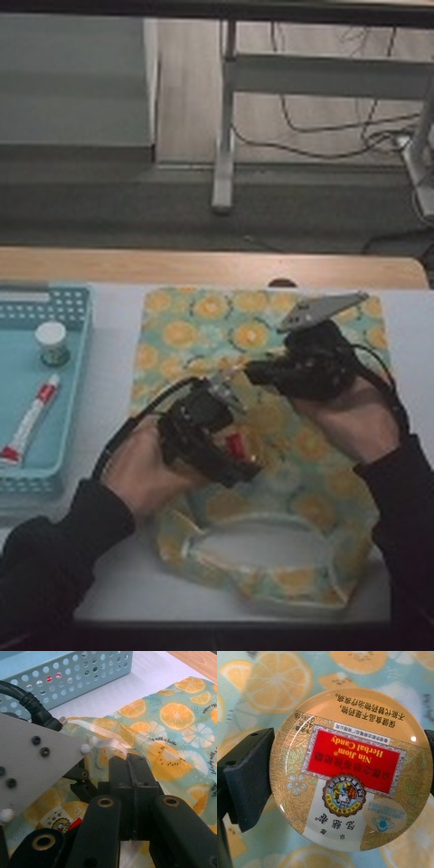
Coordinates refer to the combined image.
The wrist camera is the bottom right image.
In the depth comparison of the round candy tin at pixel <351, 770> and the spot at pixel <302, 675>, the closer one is the round candy tin at pixel <351, 770>.
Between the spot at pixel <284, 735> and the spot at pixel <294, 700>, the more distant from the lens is the spot at pixel <294, 700>.
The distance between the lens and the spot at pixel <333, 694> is 3.0 in.
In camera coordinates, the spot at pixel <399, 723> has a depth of 3.0 in.
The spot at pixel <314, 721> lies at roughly 3.0 in from the camera.
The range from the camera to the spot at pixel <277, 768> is 3.1 in.
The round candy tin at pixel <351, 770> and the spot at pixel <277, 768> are 1.1 in apart.
